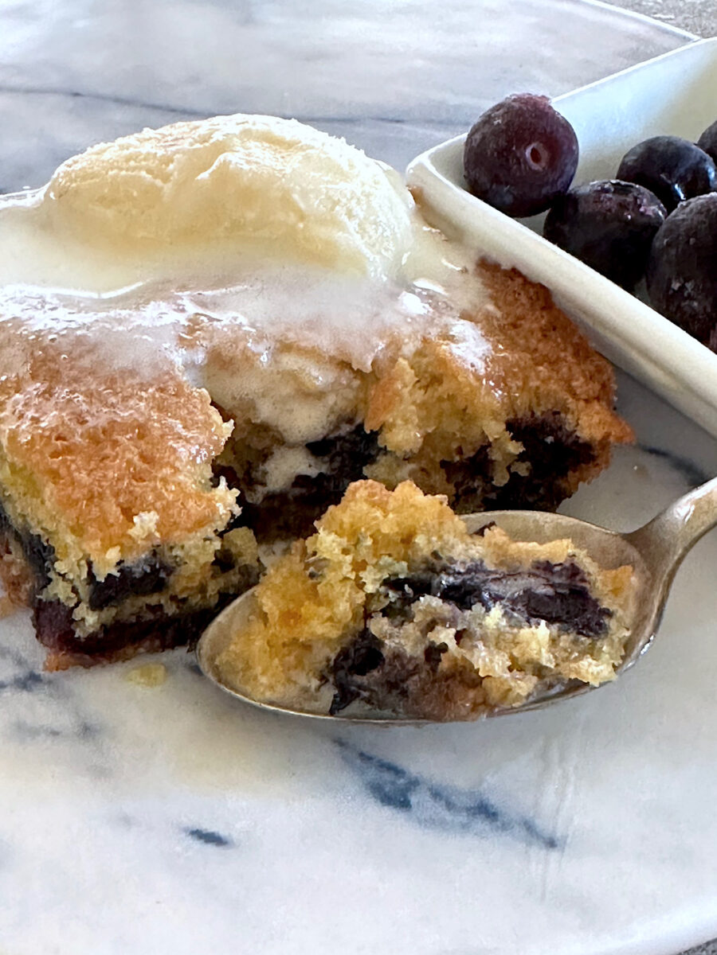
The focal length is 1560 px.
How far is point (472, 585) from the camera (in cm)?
21.2
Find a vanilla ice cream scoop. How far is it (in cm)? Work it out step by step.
Pixel: (239, 194)
Endpoints: (52, 177), (411, 208)
Size in the image = sqrt((411 - 52)^2 + (208 - 177)^2) = 360 px
Actual size: about 5.6 cm
Depth = focal length * actual size / size in the image = 1560 * 5.6 / 360 = 24.3 cm
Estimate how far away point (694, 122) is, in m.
0.282
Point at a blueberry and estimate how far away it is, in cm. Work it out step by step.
Pixel: (607, 228)
Endpoints: (550, 210), (651, 240)
Size in the image = sqrt((651 - 550)^2 + (240 - 210)^2) = 105 px
Actual size: about 1.7 cm
Depth = focal length * actual size / size in the image = 1560 * 1.7 / 105 = 25.3 cm
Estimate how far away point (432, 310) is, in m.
0.240
